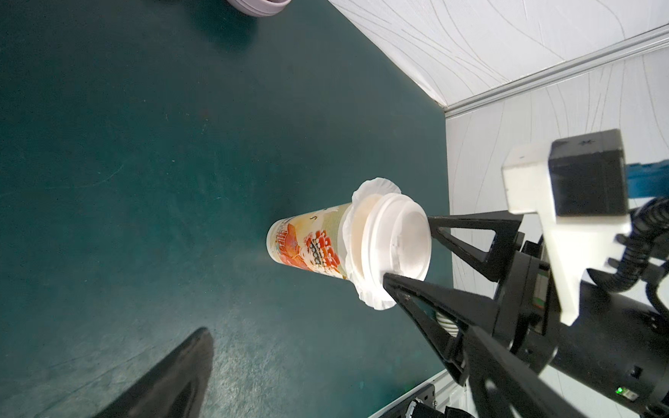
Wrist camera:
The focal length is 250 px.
From where the picture was taken, the spot at (116, 175) is about 24.9 cm away.
Going straight from the spot at (409, 354) to the spot at (435, 74) covers 66.8 cm.
The camera sees the spot at (409, 354) at a depth of 55.5 cm.
The photo places the spot at (605, 87) at a depth of 60.2 cm.
Straight-line distance, the spot at (605, 87) to the spot at (363, 16): 61.5 cm.
